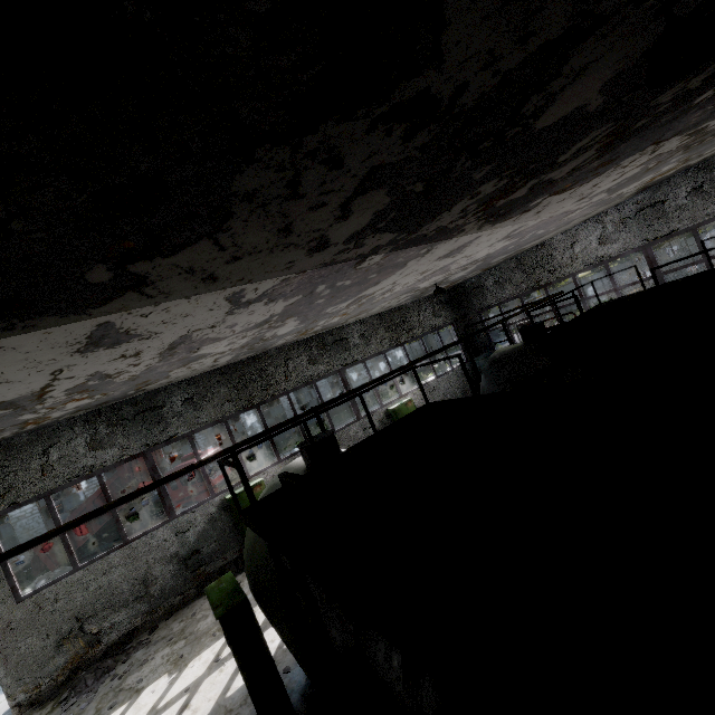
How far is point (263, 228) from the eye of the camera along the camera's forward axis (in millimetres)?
3740

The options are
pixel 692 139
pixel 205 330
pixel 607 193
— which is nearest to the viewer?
pixel 205 330

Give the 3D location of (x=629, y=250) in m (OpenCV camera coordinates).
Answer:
(10.52, -4.12, 13.82)

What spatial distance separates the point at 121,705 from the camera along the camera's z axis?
8.12 m

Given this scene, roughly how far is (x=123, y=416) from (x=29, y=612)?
18.2 ft

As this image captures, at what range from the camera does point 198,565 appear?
39.0ft

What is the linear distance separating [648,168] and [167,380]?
14731mm

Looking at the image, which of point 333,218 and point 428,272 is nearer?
point 333,218

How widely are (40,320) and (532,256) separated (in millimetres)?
17884

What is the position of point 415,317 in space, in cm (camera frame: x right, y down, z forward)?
(306, -211, 1902)

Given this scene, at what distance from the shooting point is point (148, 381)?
10195mm

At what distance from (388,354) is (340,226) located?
141 ft

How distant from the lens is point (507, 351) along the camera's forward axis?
11.1 m

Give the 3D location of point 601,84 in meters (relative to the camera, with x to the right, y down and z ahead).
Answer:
(2.48, -2.77, 3.63)

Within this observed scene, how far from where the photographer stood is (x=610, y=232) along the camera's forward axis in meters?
14.1

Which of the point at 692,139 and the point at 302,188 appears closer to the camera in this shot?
the point at 302,188

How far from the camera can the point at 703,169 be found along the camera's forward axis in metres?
11.6

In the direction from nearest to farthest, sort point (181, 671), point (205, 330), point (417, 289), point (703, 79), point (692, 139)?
point (703, 79) < point (205, 330) < point (692, 139) < point (181, 671) < point (417, 289)

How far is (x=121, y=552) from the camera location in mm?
10961

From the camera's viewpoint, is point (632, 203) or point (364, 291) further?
point (632, 203)

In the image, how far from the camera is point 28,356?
4629 millimetres

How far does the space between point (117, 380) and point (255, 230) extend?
6.74 meters

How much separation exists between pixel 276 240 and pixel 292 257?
0.77m
